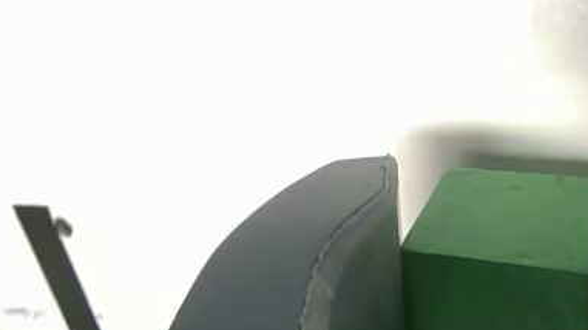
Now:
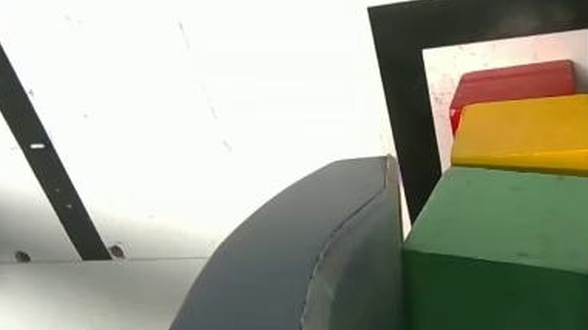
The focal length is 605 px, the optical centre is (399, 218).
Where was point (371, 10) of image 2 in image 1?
hidden
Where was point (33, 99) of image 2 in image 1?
[100, 321]
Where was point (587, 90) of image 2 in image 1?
out of view
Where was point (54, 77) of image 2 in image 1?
[124, 310]
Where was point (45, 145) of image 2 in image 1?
out of view
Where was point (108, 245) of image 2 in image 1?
out of view
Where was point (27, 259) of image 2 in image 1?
out of view
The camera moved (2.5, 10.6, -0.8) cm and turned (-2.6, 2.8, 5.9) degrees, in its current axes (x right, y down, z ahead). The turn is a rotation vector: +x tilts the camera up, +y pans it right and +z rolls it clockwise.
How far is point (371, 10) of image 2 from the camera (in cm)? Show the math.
Same point in image 1: hidden, so can't triangulate
Estimated depth ~ 22.5 cm
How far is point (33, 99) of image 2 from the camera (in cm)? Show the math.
Same point in image 1: (100, 321)
Lens distortion: small
With the camera's turn undone = (100, 321) rotated by (2.6, -2.8, -5.9) degrees = (76, 327)
Shift in y = 327 - 99 = 228 px
Pixels from centre = 327 - 218 = 109 px
Depth = (focal length * move down - pixels from centre * move ahead) / shift = (605 * 10.6 - 109 * (-0.8)) / 228 = (6413 - (-87.2)) / 228 = 6500.2 / 228 = 28.5 cm
